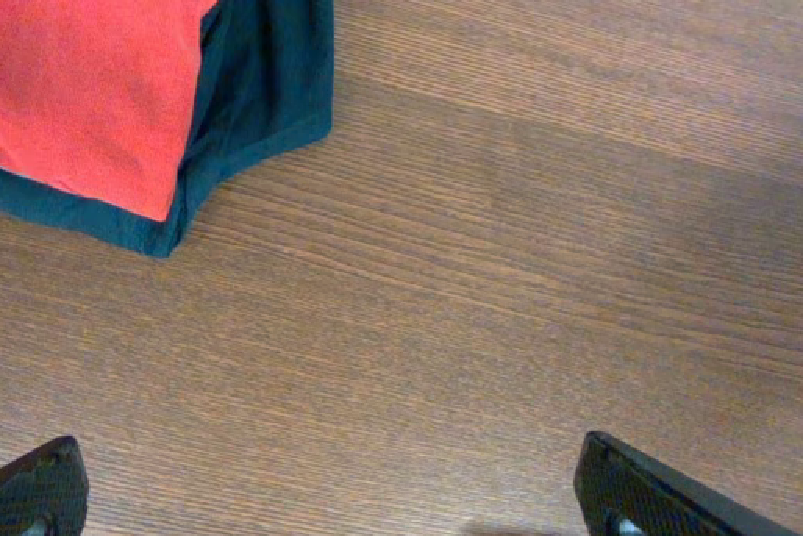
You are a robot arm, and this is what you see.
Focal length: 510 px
### In normalised coordinates running from -1 at the left edge to +1 at the right edge, is the red garment at pixel (47,83)'s horizontal coordinate positive or negative?
A. negative
B. positive
A. negative

### Sorting detections by x ascending, would the red garment at pixel (47,83) come before or after an object sitting exactly at the image centre?
A. before
B. after
A. before

### Would the horizontal pixel coordinate of the centre be larger than that of the dark garment at pixel (266,71)?
A. no
B. yes
B. yes

